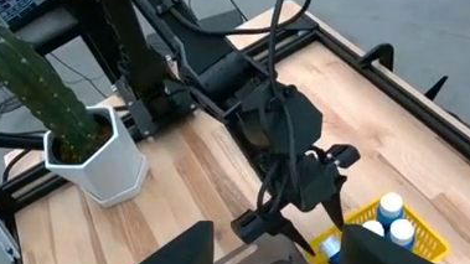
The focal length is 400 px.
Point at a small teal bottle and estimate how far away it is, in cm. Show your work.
Location: (391, 212)
Opposite edges: (377, 220), (401, 199)
Size in the image = sqrt((401 - 377)^2 + (220 - 199)^2) = 32 px
Actual size ≈ 4.0 cm
Distance = focal length * actual size / size in the image = 400 * 4.0 / 32 = 50.0 cm
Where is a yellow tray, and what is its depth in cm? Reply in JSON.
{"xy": [432, 248], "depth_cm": 52.7}
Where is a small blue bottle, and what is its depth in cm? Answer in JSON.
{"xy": [330, 247], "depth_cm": 53.5}
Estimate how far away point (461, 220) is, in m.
0.578
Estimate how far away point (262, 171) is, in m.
0.483
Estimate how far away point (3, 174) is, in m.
0.884
